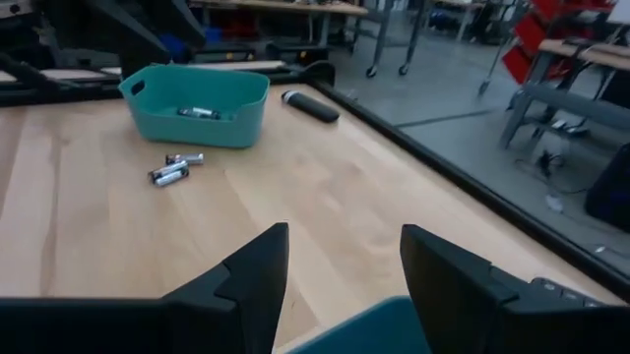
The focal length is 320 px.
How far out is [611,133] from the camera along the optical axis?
2.343m

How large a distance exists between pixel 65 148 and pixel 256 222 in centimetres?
30.5

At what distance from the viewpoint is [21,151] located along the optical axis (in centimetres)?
42.1

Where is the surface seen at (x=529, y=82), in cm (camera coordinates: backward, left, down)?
(-242.2, -163.0, -74.2)

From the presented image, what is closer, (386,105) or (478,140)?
(478,140)

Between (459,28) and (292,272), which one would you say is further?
(459,28)

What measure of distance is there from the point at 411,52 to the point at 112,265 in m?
4.340

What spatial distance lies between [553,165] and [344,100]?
247.0cm

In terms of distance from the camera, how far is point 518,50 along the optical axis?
11.168ft

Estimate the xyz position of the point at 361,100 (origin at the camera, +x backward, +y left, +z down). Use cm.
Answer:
(-306.8, -43.3, -75.1)

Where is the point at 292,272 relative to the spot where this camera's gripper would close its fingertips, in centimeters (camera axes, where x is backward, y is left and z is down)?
(-20.4, 3.4, 7.4)

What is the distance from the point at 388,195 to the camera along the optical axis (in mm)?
441

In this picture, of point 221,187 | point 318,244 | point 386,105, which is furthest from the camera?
point 386,105

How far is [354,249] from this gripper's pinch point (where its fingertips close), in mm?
249

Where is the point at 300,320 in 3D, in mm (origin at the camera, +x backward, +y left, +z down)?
(-273, 14, 122)

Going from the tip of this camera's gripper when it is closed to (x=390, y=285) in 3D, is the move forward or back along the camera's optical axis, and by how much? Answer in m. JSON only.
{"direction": "forward", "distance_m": 0.205}

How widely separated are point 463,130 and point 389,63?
1939 mm

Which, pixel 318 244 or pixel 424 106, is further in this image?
pixel 424 106

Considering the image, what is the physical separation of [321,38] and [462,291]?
3.634 m

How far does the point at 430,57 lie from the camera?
15.926 feet

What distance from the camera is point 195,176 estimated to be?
1.386 feet

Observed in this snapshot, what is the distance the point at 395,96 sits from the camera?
3.283 meters

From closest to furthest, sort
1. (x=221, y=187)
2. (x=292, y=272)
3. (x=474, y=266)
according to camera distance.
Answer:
(x=474, y=266) → (x=292, y=272) → (x=221, y=187)

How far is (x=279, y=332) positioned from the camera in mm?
262

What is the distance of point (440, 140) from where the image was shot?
256.6 centimetres

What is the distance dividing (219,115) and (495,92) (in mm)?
4109

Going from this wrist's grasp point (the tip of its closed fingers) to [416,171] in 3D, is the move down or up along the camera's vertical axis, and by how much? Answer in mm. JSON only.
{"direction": "up", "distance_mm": 30}
